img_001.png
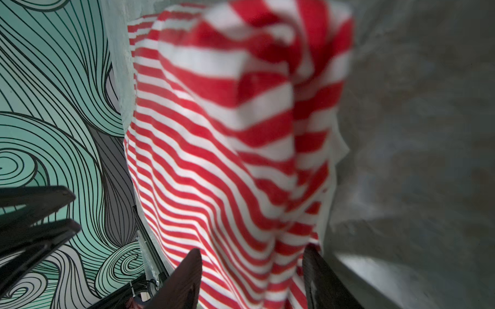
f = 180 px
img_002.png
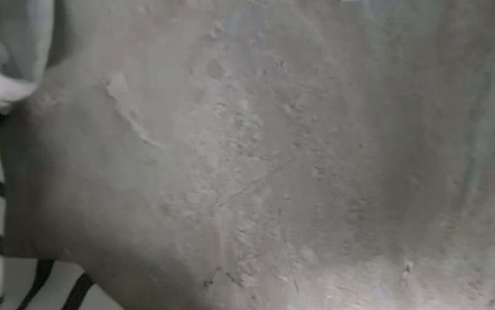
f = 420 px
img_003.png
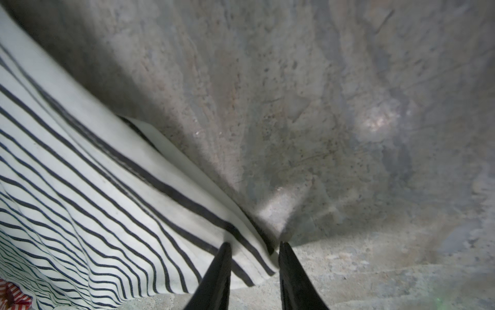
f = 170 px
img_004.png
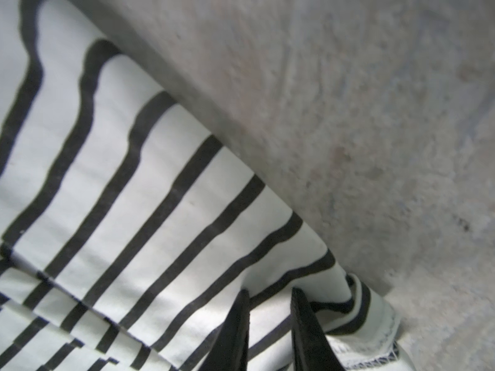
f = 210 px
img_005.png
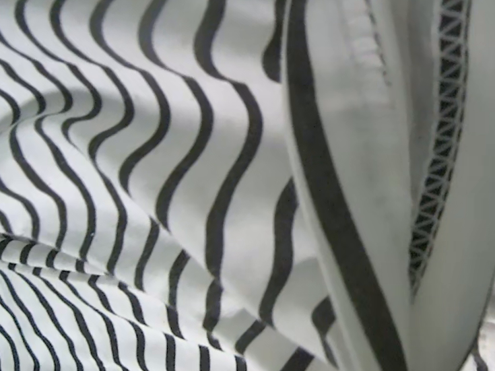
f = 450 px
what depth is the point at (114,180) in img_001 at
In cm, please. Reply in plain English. Seen from the camera, the point at (114,180) in img_001 lies at a depth of 47.0 cm.
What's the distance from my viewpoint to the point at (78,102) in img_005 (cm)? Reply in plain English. Looking through the camera, the point at (78,102) in img_005 is about 18.1 cm away.
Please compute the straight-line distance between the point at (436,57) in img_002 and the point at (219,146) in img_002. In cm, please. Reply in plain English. The distance separating the point at (436,57) in img_002 and the point at (219,146) in img_002 is roughly 7.1 cm.
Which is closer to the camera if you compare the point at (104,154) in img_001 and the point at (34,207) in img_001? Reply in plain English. Comparing the point at (104,154) in img_001 and the point at (34,207) in img_001, the smaller distance from the camera belongs to the point at (34,207) in img_001.
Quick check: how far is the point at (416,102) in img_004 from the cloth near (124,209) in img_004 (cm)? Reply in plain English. The real-world distance between the point at (416,102) in img_004 and the cloth near (124,209) in img_004 is approximately 10.6 cm.
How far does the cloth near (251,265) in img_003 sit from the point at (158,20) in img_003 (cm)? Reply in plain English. The distance from the point at (158,20) in img_003 to the cloth near (251,265) in img_003 is 11.4 cm.
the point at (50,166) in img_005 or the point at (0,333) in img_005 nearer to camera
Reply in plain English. Comparing how far the point at (50,166) in img_005 and the point at (0,333) in img_005 are from the camera, the nearer is the point at (50,166) in img_005.
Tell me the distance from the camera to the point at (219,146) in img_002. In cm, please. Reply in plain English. The distance from the camera to the point at (219,146) in img_002 is 14.4 cm.
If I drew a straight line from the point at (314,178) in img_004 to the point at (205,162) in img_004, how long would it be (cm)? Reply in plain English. The direct distance between the point at (314,178) in img_004 and the point at (205,162) in img_004 works out to 3.9 cm.
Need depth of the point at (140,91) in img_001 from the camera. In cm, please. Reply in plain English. The camera sees the point at (140,91) in img_001 at a depth of 12.4 cm.
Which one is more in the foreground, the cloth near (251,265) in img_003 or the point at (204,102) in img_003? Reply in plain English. Of the point at (204,102) in img_003 and the cloth near (251,265) in img_003, the one nearer the lens is the point at (204,102) in img_003.
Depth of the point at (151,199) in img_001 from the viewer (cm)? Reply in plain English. In camera coordinates, the point at (151,199) in img_001 has a depth of 14.7 cm.
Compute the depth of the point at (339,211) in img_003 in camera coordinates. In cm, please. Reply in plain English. From the lens, the point at (339,211) in img_003 is about 8.0 cm away.
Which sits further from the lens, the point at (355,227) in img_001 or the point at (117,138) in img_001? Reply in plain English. Of the point at (117,138) in img_001 and the point at (355,227) in img_001, the more remote from the camera is the point at (117,138) in img_001.
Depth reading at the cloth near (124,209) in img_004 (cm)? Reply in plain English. The distance from the camera to the cloth near (124,209) in img_004 is 8.3 cm.
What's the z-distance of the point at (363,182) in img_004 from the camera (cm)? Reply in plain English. The point at (363,182) in img_004 sits 7.1 cm from the camera.
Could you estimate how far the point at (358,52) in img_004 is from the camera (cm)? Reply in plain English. From the lens, the point at (358,52) in img_004 is about 5.8 cm away.
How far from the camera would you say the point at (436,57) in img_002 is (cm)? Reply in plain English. Looking through the camera, the point at (436,57) in img_002 is about 11.5 cm away.
